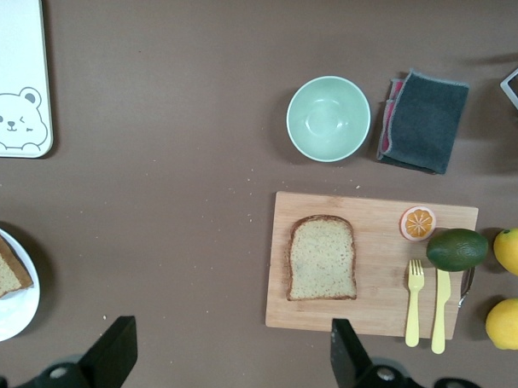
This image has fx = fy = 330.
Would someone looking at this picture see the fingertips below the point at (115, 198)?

Yes

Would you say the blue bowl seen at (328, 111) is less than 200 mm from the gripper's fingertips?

No

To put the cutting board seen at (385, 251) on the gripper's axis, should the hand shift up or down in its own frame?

Down

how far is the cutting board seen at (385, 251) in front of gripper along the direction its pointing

Approximately 373 mm

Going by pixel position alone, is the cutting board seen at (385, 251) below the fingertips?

No

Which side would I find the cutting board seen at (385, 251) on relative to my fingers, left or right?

Right

